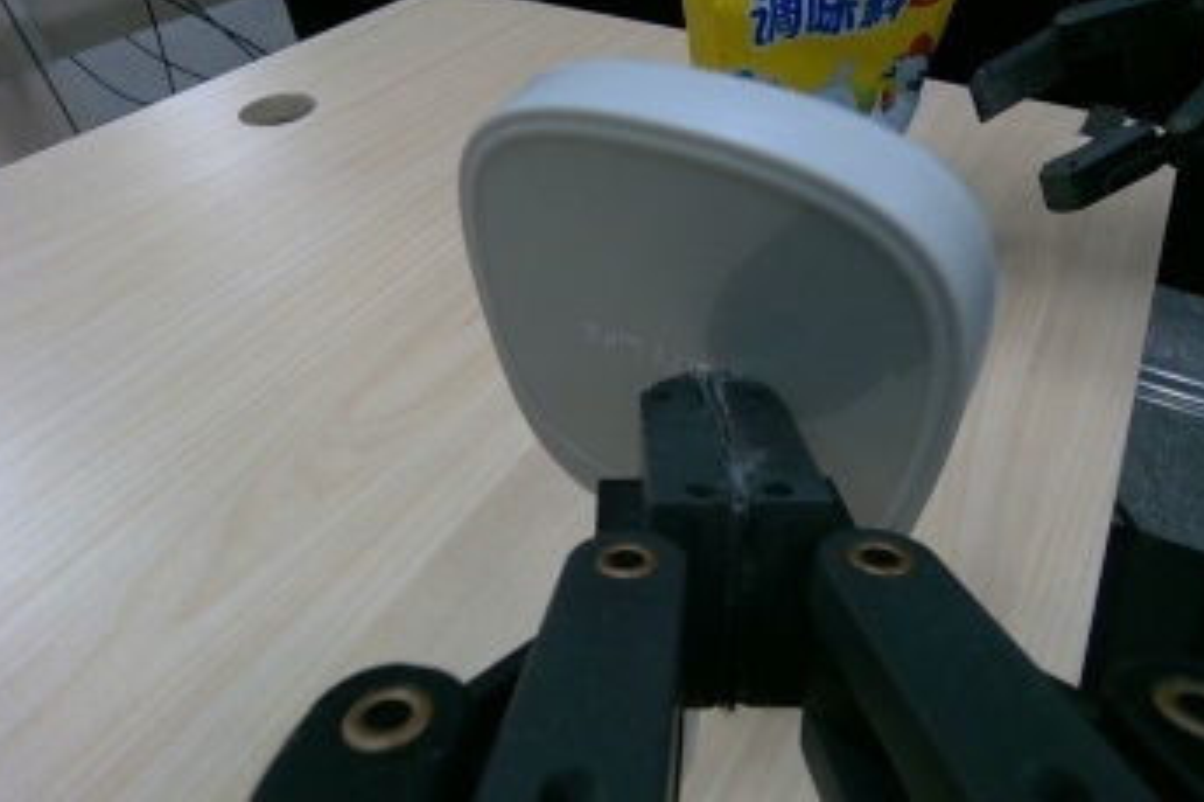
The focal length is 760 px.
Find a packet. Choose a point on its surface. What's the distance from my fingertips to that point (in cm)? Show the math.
Where the fingertips would meet: pixel (709, 432), depth ≈ 11.4 cm
Packet: pixel (820, 26), depth ≈ 30.3 cm
Ahead = object depth - fingertip depth = 30.3 - 11.4 = 18.9 cm
Right of the fingertips ≈ 6.1 cm
Down from the fingertips ≈ -15.0 cm
Distance = √(ahead² + right² + down²) = √(18.9² + 6.1² + (-15.0)²) = 24.9 cm
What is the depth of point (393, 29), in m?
0.58
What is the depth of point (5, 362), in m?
0.31
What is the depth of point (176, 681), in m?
0.22
